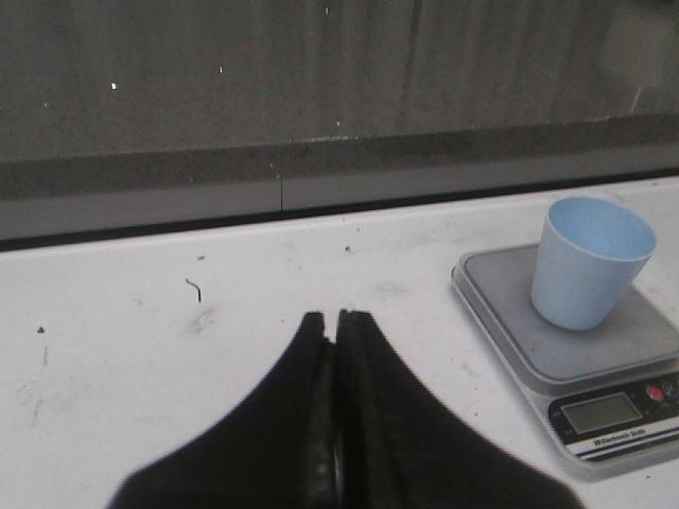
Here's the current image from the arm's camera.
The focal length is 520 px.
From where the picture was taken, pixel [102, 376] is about 15.6 in away.
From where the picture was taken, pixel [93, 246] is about 20.4 in away.
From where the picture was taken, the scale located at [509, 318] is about 16.4 in away.
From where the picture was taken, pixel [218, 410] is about 14.9 in away.
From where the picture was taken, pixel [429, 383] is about 16.1 in away.
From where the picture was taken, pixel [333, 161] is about 21.2 in away.
